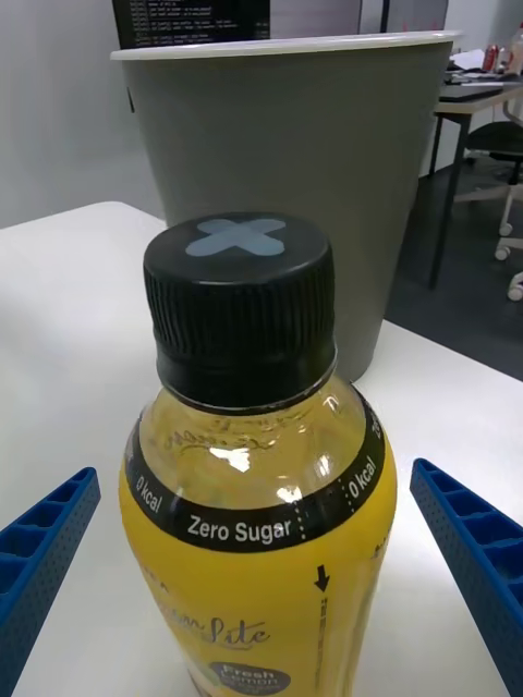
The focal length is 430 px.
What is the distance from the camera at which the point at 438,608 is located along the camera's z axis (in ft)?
0.691

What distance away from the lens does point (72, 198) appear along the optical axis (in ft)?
5.032

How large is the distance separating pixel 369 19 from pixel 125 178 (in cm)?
147.9

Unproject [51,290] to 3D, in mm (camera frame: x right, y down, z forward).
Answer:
(-244, -73, 506)

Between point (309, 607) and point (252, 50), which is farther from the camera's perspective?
point (252, 50)

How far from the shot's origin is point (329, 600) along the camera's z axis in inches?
3.85

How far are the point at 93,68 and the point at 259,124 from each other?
1545 millimetres

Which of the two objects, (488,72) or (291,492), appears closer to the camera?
(291,492)

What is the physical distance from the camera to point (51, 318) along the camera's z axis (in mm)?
455

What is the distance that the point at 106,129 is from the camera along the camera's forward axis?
4.957 ft

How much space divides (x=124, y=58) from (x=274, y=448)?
0.225 metres

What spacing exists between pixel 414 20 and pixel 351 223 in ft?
8.081

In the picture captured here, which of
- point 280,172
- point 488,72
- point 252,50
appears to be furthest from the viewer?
point 488,72

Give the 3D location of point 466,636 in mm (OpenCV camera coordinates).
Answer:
(99, 135, 200)

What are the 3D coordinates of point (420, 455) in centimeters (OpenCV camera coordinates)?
(11.0, 7.0, 28.7)

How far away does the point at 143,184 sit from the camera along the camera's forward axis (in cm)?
170.5

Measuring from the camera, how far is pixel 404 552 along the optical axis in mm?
234

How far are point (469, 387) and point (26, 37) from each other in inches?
61.41

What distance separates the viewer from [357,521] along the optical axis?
0.314ft

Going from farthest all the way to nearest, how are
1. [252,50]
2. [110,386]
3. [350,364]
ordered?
[110,386]
[350,364]
[252,50]

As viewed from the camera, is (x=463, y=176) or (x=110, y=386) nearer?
(x=110, y=386)

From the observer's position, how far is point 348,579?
9.8cm

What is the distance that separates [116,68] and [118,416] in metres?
1.550
